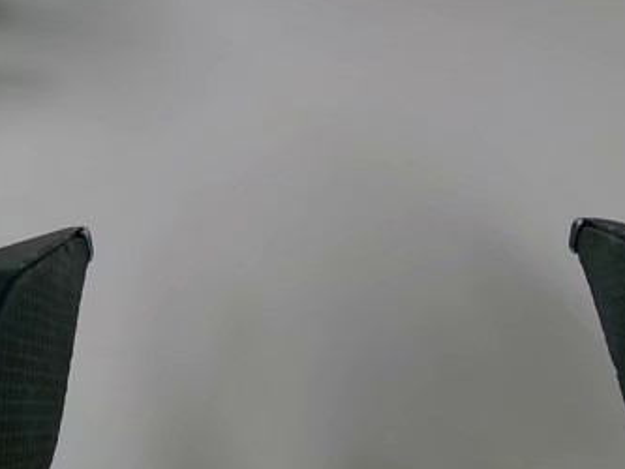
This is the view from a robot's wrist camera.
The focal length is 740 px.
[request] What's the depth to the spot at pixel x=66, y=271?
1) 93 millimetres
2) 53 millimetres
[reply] 1)
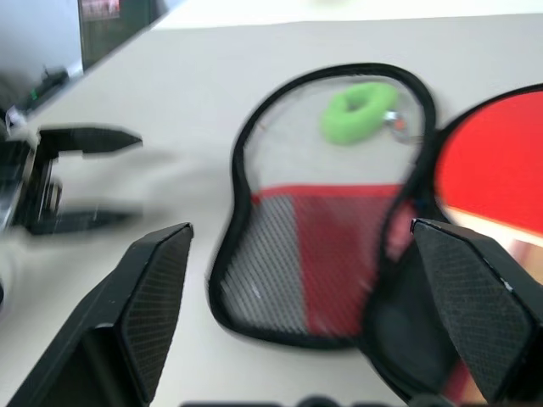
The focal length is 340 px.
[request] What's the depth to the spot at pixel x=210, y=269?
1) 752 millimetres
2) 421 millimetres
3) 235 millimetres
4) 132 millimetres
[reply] 3)
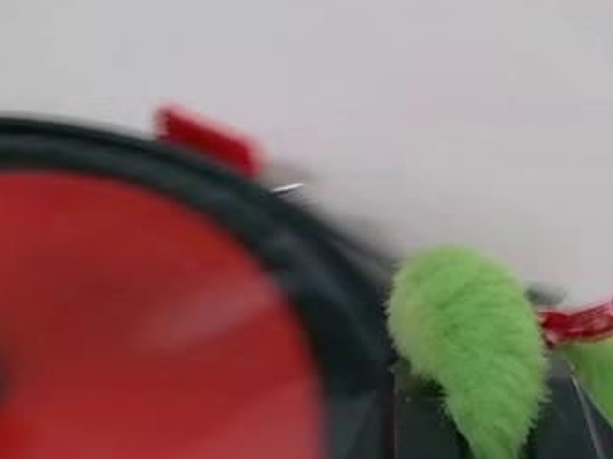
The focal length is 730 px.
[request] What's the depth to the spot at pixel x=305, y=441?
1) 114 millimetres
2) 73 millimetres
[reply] 1)
